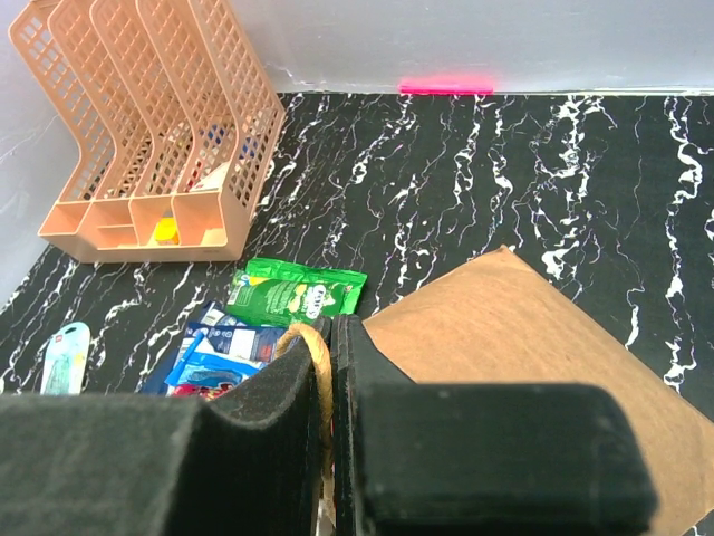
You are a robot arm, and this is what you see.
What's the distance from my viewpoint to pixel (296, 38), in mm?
~756 mm.
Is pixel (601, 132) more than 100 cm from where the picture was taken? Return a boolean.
False
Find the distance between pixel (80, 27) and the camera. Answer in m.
~0.669 m.
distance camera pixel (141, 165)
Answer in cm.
~78.2 cm.
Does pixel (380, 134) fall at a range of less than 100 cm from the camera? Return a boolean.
True
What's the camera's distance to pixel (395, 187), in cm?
~64.7 cm.
